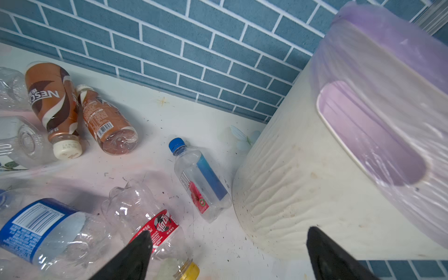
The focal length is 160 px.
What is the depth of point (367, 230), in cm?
16.7
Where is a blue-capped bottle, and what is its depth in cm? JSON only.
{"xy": [201, 179], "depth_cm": 27.8}
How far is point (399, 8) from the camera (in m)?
0.34
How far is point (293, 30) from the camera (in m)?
0.36
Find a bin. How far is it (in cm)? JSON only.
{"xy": [302, 181], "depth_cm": 19.4}
